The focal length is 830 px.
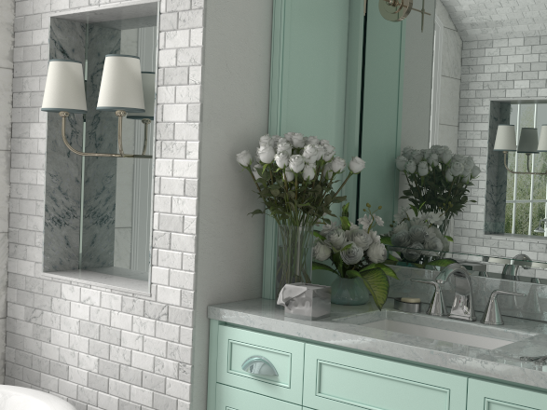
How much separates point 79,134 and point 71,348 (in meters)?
0.93

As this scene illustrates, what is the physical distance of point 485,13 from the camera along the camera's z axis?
10.0 ft

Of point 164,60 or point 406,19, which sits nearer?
point 164,60

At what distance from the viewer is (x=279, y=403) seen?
2.81m

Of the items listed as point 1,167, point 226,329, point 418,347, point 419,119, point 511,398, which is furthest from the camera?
point 1,167

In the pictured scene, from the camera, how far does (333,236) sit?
3105mm

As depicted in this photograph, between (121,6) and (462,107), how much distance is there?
4.50 ft

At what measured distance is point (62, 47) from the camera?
11.7 ft

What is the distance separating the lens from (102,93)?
10.2 ft

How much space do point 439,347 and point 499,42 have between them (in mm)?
1230

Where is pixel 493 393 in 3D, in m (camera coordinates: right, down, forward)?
(0.61, 0.53, 2.28)

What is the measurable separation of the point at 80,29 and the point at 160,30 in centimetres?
72

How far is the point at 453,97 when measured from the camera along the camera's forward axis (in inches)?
124

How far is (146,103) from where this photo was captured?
340 cm

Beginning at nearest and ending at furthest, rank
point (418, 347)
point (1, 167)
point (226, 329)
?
point (418, 347) < point (226, 329) < point (1, 167)

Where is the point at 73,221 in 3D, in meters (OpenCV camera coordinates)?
(-0.88, 0.07, 3.67)

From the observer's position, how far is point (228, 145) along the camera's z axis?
10.0 feet

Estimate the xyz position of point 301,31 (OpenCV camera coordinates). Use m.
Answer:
(0.11, -0.68, 3.24)

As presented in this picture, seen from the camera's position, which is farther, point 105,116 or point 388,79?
point 105,116

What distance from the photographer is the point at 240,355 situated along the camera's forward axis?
2.93 meters

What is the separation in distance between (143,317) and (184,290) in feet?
0.84

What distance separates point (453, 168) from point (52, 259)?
175 centimetres
